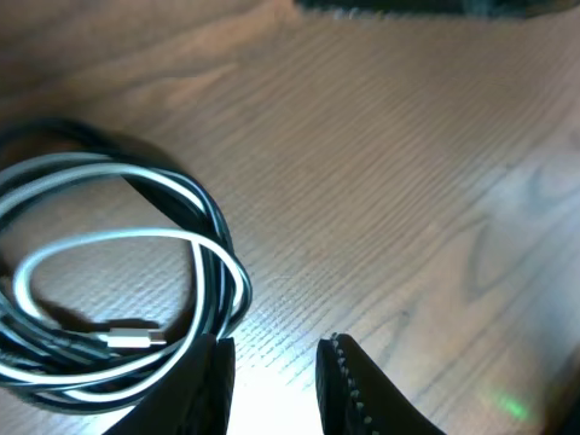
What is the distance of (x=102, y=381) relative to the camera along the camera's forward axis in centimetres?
16.6

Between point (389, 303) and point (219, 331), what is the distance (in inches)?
4.53

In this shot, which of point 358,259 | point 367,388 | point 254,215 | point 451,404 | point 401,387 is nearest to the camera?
point 367,388

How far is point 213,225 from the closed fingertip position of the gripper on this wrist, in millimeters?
106

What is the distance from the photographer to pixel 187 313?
19.2cm

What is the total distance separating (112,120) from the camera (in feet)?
0.566

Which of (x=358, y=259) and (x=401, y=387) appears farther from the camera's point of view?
(x=401, y=387)

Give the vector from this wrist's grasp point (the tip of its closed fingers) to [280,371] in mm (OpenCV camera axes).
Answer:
(-1, 52, 123)

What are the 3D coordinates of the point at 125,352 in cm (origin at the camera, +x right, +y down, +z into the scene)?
(-7.6, 6.2, 17.7)

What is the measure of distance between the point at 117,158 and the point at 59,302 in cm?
6.7

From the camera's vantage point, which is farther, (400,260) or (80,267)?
(400,260)

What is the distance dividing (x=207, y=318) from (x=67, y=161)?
0.312 feet

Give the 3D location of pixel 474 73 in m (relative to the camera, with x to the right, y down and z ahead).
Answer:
(0.130, -0.102, 0.280)

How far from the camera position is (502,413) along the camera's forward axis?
0.312m

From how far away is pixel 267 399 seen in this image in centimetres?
21.5

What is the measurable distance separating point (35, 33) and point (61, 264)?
3.81 inches

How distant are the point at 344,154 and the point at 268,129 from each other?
50 millimetres

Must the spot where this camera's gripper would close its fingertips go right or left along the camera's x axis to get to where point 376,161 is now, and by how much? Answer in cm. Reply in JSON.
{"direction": "right", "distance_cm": 5.7}

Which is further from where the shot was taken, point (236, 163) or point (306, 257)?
point (306, 257)

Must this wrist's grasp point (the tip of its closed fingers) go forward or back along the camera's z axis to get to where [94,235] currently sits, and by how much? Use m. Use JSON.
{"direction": "forward", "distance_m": 0.076}

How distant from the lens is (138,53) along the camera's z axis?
17.6 cm

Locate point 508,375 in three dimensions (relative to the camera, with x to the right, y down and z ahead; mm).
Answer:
(172, 125, 313)

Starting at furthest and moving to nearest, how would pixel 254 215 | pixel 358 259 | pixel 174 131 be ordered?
1. pixel 358 259
2. pixel 254 215
3. pixel 174 131

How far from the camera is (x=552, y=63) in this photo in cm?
32.3

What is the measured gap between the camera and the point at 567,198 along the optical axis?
0.340m

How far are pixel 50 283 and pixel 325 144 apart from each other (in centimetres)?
15.4

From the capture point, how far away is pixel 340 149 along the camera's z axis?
0.230 meters
